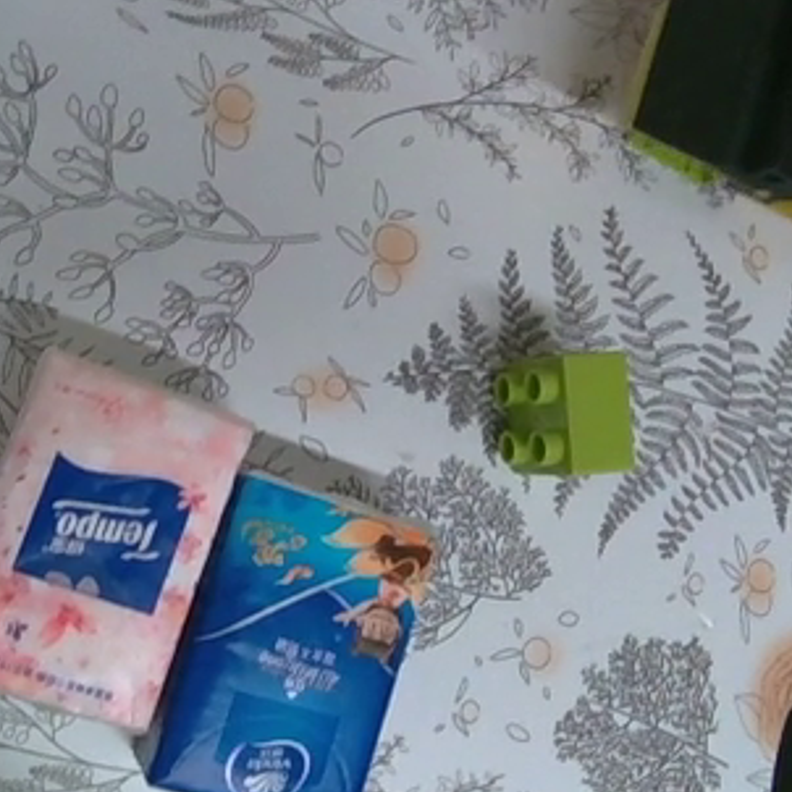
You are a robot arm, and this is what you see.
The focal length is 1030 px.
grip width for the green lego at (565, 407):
3.4 centimetres
